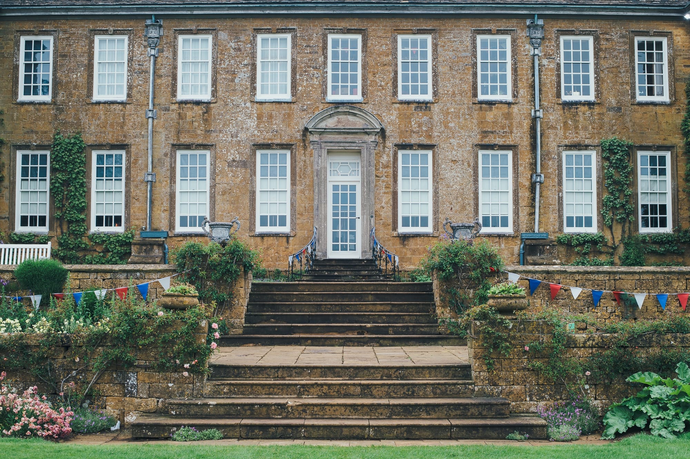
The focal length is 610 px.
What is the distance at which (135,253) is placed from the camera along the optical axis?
15.9m

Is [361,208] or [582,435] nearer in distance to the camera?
[582,435]

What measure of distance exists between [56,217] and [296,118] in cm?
685

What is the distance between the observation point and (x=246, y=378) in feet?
27.4

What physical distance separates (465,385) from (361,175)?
8974 millimetres

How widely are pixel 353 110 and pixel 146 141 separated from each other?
5.61 meters

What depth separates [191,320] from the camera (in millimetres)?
8086

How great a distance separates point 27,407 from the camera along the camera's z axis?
7.48m

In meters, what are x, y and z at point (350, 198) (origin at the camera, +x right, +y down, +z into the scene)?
(0.14, -0.84, 16.31)

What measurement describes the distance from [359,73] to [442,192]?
3.90 meters

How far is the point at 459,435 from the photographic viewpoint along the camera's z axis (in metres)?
7.32

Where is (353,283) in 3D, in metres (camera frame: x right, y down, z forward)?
(0.17, 1.12, 12.66)

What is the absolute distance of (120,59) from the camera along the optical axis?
16578 millimetres

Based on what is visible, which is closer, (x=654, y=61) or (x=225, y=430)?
(x=225, y=430)

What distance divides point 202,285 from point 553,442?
6.96 meters

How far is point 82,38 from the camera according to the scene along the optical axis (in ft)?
54.4

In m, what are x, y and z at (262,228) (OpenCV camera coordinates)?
(-2.18, -0.04, 16.19)

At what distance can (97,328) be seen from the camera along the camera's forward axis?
26.4 ft

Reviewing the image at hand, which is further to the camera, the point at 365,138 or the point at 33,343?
the point at 365,138

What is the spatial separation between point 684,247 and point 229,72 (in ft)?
42.7

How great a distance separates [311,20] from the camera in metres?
16.5
